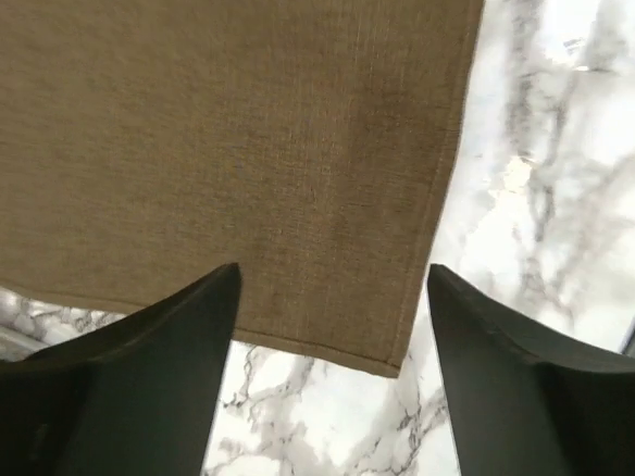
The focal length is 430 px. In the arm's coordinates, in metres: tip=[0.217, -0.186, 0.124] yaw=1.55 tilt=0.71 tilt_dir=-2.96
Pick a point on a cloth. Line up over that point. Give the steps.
Cloth: at (209, 111)
Spot straight below the gripper: (366, 225)
Gap right in the picture: about -0.084 m
Gap up in the picture: about 0.062 m
Picture right, in the arm's axes = (cos(yaw), sin(yaw)) = (cos(1.55), sin(1.55)) = (0.021, 1.000)
Picture up, in the arm's axes = (-sin(yaw), cos(yaw)) = (-1.000, 0.021)
Move = gap right * picture right + gap up * picture up = -0.084 * (0.021, 1.000) + 0.062 * (-1.000, 0.021) = (-0.064, -0.083) m
Target = tip + move = (0.217, -0.186) + (-0.064, -0.083) = (0.153, -0.269) m
Distance to move = sqrt((-0.064)^2 + (-0.083)^2) = 0.105 m
Lined up to begin with (within 0.02 m)? 0.105 >= 0.02, so no
